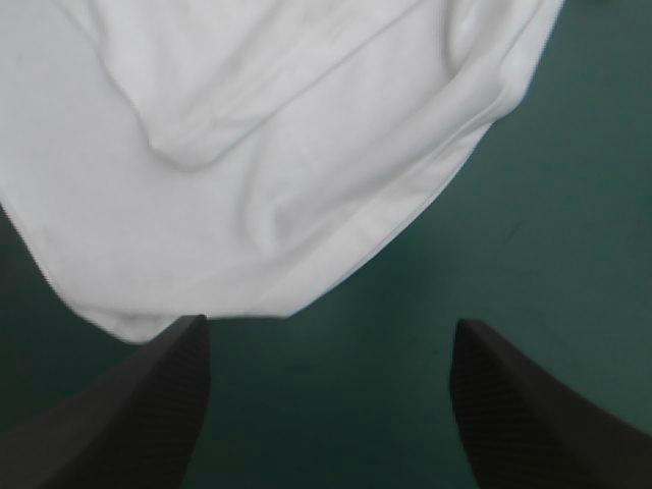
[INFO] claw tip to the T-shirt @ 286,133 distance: 18 centimetres
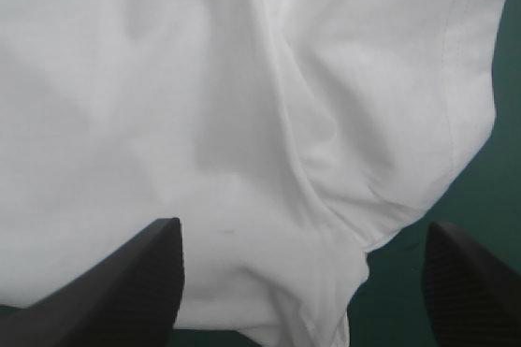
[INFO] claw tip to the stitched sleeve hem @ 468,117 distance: 11 centimetres
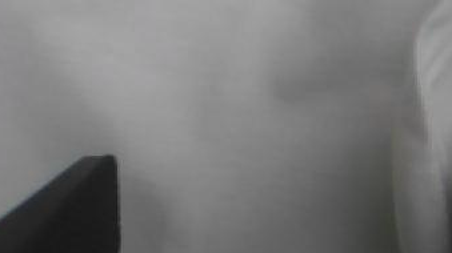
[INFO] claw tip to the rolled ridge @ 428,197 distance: 3 centimetres
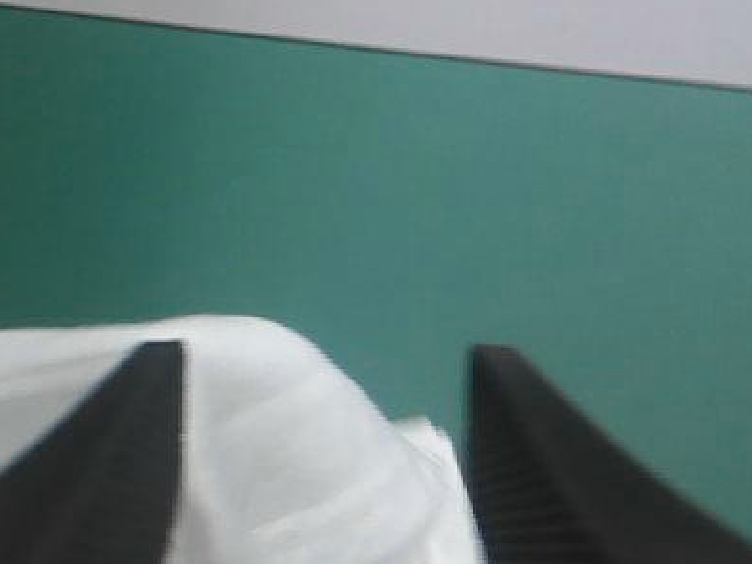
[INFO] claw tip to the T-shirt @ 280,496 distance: 21 centimetres
